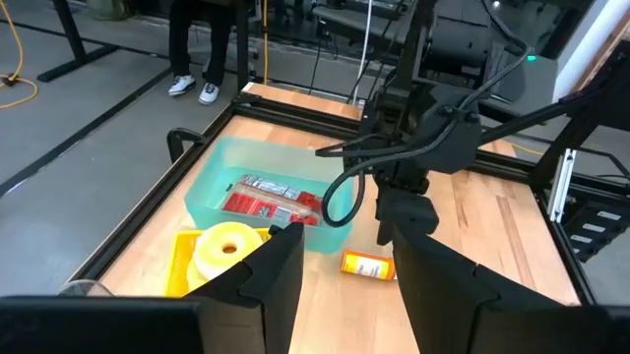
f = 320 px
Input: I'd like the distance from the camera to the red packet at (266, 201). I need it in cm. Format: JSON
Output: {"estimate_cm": 56.0}
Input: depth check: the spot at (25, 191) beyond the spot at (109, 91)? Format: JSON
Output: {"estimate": false}
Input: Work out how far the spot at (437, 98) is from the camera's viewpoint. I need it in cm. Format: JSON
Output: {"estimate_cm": 30.8}
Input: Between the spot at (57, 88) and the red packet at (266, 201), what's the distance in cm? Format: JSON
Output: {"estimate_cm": 265.4}
